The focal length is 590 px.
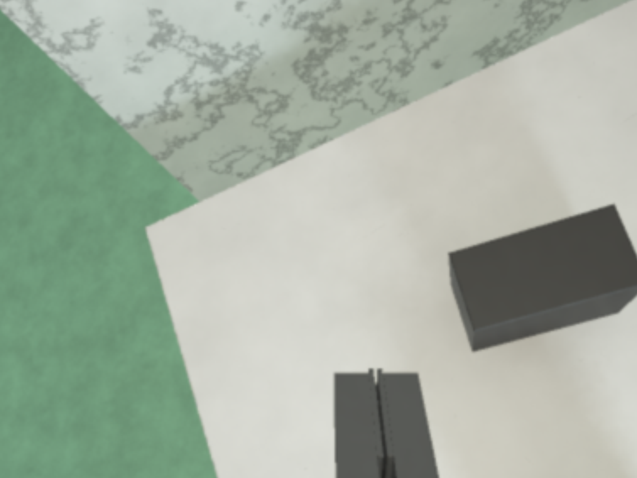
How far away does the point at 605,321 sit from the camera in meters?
0.396

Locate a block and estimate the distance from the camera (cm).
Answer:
(546, 277), 34.2 cm

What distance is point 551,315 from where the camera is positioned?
0.347 meters

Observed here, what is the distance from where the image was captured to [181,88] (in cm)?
59.0

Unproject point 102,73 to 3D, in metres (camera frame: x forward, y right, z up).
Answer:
(0.539, -0.194, 0.147)

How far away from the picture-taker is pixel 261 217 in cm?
48.5

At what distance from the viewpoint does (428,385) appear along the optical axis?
40.7 cm

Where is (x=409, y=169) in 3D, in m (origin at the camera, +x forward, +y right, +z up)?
(0.469, 0.071, 0.053)

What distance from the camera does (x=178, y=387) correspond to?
49.64 inches

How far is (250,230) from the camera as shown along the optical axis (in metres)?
0.483

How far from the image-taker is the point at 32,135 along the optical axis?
5.274ft
